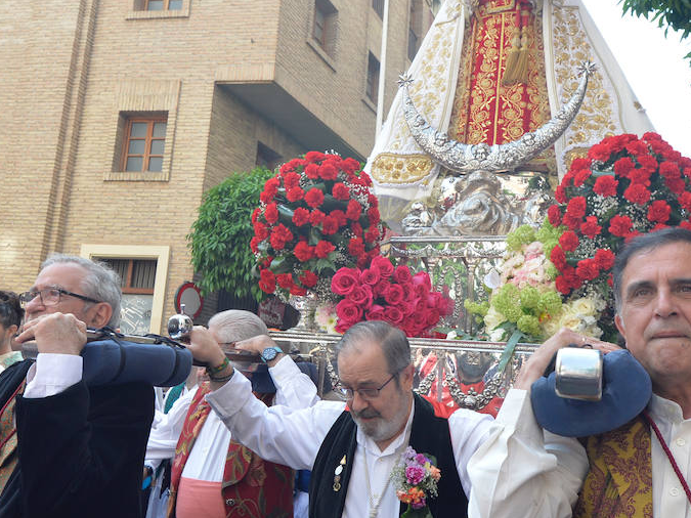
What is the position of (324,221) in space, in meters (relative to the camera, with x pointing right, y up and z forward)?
(-0.13, 0.24, 4.80)

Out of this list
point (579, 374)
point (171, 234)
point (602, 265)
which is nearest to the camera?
point (579, 374)

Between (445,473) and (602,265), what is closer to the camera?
(445,473)

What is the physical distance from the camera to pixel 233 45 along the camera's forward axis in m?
15.1

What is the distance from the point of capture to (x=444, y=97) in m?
7.30

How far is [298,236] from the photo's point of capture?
16.0 ft

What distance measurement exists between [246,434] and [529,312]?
1891mm

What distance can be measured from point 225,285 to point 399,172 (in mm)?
6367

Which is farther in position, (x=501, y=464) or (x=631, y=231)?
(x=631, y=231)

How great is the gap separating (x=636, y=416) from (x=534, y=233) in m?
3.33

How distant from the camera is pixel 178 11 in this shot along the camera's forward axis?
15587mm

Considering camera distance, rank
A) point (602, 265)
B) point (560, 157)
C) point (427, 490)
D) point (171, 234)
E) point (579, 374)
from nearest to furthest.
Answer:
point (579, 374), point (427, 490), point (602, 265), point (560, 157), point (171, 234)

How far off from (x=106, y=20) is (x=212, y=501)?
48.2ft

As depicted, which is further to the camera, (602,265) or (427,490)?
(602,265)

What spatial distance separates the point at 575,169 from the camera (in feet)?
14.5

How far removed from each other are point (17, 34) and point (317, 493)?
15978 millimetres

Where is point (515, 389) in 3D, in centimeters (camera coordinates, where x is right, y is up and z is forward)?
(41, -31, 174)

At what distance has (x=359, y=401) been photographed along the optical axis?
2795 millimetres

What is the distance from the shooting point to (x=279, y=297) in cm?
504

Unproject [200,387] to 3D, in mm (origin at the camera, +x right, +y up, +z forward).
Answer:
(-762, -680, 3892)

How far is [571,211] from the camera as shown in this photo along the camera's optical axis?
424 centimetres

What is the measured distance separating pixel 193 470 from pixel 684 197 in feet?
10.1

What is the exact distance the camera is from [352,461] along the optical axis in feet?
9.50
